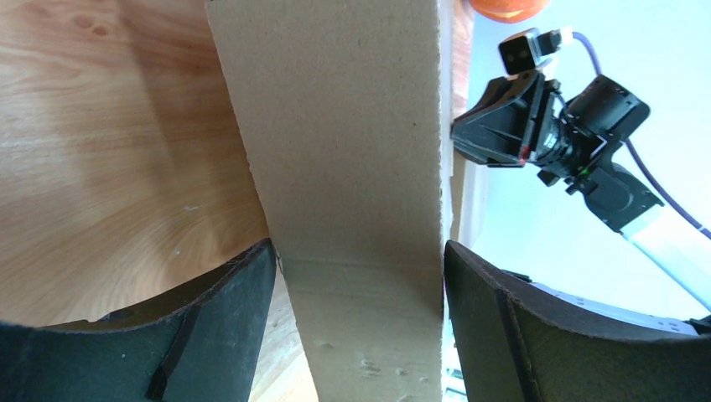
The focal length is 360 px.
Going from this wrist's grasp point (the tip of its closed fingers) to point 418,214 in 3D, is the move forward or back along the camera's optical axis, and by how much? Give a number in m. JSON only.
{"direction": "back", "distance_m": 0.035}

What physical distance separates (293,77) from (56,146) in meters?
0.082

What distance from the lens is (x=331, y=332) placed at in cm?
15.5

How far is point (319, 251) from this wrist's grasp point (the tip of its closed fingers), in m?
0.022

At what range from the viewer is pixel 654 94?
0.647 meters

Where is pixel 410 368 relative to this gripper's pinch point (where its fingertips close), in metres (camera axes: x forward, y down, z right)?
(0.004, 0.052, 0.022)

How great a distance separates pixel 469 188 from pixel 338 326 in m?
0.382

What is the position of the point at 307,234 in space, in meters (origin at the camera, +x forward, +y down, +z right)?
(0.129, 0.011, -0.019)

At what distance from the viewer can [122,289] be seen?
0.140m

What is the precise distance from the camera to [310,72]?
0.323 feet

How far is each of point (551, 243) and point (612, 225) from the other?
1.259ft

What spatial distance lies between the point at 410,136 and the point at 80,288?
125 mm

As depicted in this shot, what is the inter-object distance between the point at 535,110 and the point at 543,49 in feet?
0.266

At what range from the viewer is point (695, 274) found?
405mm

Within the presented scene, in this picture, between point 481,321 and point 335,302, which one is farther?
point 335,302

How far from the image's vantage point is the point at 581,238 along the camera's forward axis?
2.471ft

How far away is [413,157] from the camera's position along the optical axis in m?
0.105

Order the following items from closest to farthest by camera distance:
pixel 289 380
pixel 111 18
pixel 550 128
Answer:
pixel 111 18 < pixel 289 380 < pixel 550 128

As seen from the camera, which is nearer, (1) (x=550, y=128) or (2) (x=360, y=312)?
(2) (x=360, y=312)

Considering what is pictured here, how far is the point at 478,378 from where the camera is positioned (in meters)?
0.106

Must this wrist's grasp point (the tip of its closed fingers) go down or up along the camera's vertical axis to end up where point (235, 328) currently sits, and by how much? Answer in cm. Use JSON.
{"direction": "down", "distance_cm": 1.8}

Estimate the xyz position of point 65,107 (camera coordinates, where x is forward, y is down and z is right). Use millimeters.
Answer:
(116, -31, -96)

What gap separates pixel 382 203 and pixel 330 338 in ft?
0.249

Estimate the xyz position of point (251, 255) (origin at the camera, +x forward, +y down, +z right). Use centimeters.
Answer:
(12.1, 1.7, -3.7)

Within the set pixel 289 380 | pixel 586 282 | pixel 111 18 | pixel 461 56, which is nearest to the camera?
pixel 111 18

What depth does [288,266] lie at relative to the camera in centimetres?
14.0

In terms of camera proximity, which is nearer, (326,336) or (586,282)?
(326,336)
